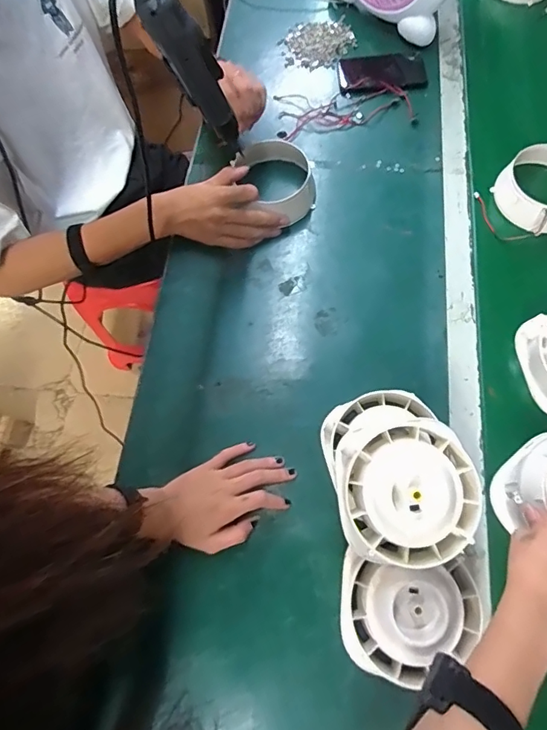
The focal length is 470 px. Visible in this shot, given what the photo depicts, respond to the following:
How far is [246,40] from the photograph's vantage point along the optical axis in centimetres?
80.5

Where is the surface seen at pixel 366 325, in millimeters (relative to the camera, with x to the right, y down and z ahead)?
(128, -57, 629)

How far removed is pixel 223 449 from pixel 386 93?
632 millimetres

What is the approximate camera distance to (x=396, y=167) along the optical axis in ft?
2.27

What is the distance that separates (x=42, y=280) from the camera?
0.68 m

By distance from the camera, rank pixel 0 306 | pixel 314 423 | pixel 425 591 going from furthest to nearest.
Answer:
1. pixel 0 306
2. pixel 314 423
3. pixel 425 591

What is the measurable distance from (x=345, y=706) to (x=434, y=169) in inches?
27.34

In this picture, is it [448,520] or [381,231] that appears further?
[381,231]

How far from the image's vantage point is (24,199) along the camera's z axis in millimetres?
711

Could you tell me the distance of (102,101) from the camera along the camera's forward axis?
0.78m

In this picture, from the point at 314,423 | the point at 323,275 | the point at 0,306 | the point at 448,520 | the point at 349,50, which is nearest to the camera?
the point at 448,520

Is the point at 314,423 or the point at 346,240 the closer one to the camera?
the point at 314,423

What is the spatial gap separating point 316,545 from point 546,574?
0.774 ft

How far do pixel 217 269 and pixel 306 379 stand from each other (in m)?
0.21

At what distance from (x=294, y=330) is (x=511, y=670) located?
410 mm

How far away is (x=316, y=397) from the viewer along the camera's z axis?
604 millimetres

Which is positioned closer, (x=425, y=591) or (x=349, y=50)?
(x=425, y=591)

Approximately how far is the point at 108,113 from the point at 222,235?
383 millimetres

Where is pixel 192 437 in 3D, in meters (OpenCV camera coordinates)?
(-0.098, 0.085, 0.600)

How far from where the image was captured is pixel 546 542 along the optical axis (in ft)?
1.37

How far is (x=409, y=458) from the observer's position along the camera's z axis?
18.34 inches

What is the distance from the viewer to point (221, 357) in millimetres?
629

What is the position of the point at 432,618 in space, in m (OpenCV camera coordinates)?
(0.159, 0.246, 0.486)
